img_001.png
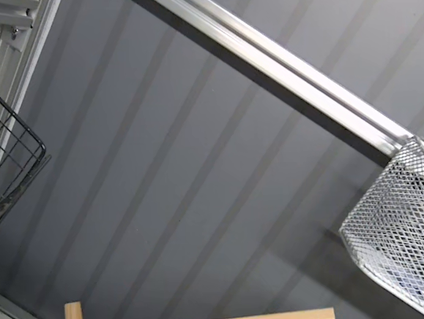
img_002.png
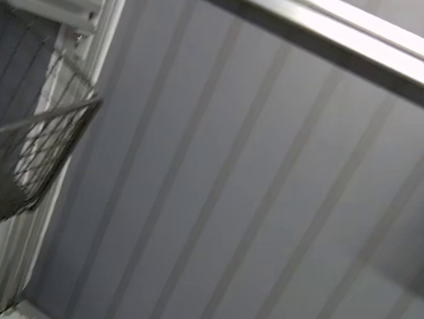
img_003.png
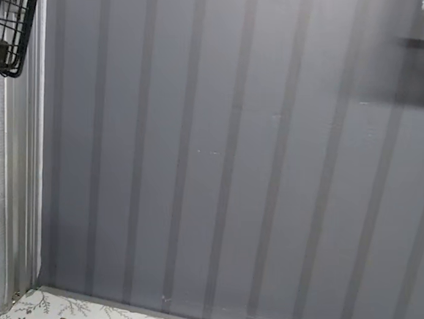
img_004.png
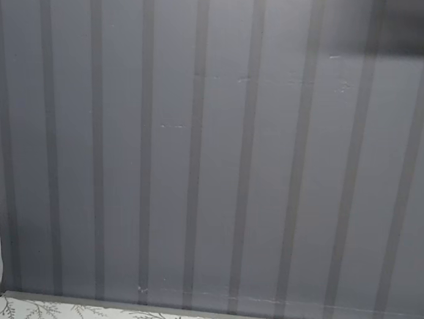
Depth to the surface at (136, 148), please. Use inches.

~18.4 in.

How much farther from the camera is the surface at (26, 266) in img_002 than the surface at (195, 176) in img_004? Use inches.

3.1 in.

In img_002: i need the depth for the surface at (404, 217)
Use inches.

~17.3 in.

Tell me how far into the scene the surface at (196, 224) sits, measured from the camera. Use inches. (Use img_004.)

~19.0 in.

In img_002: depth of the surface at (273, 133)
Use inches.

~18.2 in.

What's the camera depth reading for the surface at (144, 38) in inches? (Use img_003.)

~19.4 in.

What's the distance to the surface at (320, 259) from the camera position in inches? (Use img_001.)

~20.9 in.

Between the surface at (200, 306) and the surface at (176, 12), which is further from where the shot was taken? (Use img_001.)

The surface at (200, 306).

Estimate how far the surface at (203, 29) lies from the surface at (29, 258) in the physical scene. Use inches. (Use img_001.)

~15.3 in.

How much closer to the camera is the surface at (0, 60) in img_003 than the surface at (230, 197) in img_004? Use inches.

9.8 in.

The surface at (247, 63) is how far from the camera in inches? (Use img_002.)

~18.1 in.

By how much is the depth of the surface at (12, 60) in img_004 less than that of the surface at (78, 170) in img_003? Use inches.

3.0 in.

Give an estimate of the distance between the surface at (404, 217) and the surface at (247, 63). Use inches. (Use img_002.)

~8.6 in.

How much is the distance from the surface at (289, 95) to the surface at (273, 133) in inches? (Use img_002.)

~1.6 in.

